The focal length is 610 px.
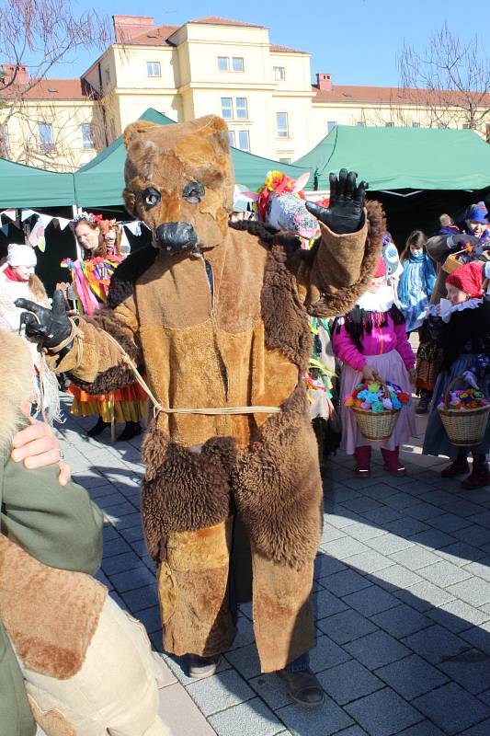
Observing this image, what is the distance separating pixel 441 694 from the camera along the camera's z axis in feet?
7.97

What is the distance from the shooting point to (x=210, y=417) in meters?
2.35

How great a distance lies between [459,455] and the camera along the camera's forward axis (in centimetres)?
447

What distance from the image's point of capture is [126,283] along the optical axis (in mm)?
2381

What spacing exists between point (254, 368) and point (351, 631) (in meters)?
1.42

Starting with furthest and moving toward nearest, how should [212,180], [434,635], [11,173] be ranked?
[11,173] → [434,635] → [212,180]

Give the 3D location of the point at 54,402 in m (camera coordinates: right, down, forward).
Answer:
(-1.34, 0.24, 4.33)

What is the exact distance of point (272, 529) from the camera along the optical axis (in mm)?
2330

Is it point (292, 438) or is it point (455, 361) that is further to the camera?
point (455, 361)

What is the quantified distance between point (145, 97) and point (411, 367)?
41.4 metres

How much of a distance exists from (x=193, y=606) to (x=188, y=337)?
1090 millimetres

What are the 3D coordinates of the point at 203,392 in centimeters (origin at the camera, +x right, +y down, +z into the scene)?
(-16, 9, 233)

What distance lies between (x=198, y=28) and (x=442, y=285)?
4249cm

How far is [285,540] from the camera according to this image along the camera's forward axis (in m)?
2.33

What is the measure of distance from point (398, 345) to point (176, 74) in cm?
4384

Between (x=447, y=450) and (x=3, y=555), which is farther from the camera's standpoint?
(x=447, y=450)

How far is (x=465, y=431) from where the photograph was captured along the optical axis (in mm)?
4031

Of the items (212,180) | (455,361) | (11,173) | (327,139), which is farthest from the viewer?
(327,139)

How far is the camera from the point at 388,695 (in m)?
2.44

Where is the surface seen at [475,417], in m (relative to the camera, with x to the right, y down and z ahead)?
(1.51, 0.32, 4.01)

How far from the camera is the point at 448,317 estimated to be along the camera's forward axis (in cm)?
430

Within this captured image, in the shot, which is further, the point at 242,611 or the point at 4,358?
the point at 242,611

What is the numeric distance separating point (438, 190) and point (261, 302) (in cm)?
1088
